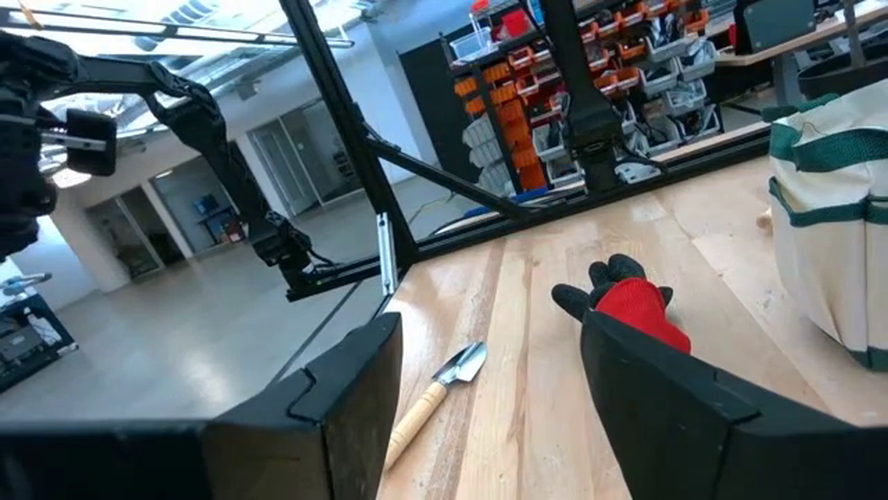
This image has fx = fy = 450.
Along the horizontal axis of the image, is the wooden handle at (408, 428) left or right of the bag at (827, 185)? left
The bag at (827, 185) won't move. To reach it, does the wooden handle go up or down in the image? up
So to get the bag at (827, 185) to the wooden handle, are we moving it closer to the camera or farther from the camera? farther
